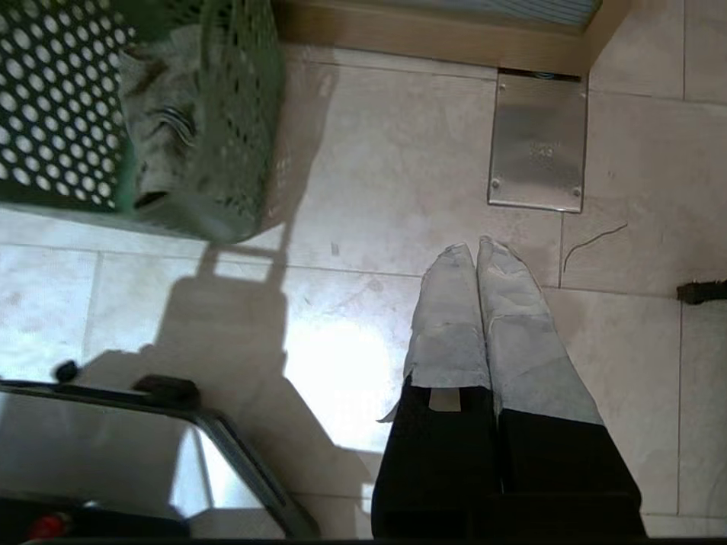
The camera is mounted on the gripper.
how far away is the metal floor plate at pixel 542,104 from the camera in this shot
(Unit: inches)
31.9 inches

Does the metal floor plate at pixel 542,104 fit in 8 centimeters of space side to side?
no

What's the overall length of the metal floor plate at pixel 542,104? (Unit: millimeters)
223 millimeters

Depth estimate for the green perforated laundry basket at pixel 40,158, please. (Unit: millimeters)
600 millimeters

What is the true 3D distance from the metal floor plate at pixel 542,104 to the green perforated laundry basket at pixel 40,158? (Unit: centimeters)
72.3 centimeters

